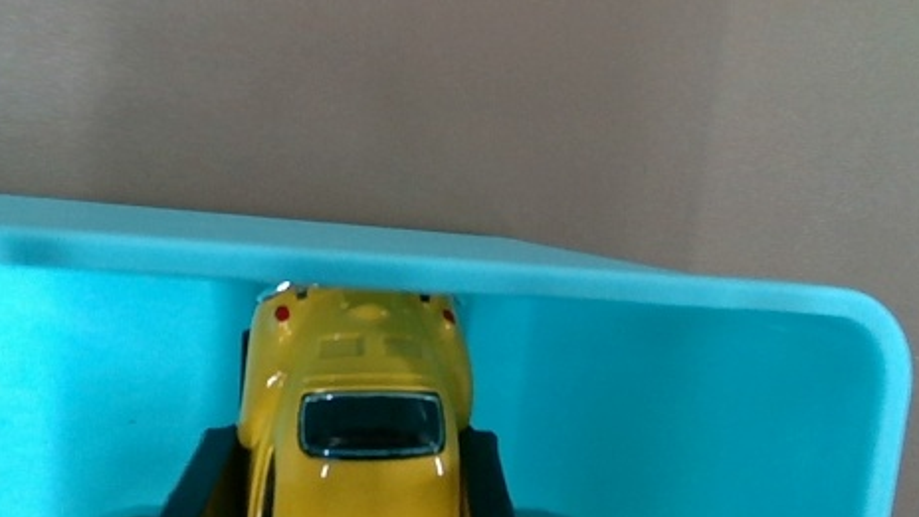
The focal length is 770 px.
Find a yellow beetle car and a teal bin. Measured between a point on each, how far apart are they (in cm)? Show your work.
Yellow beetle car: at (357, 397), depth ~ 13.1 cm
Teal bin: at (0, 367), depth ~ 16.5 cm
Difference in the image plane ~ 7.9 cm
Depth difference = 16.5 - 13.1 = 3.4 cm
Distance = sqrt(difference in the image plane**2 + depth difference**2) = sqrt(7.9**2 + 3.4**2) = 8.6 cm
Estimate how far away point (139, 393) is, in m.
0.17
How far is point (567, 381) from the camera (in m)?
0.19
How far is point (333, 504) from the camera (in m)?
0.13
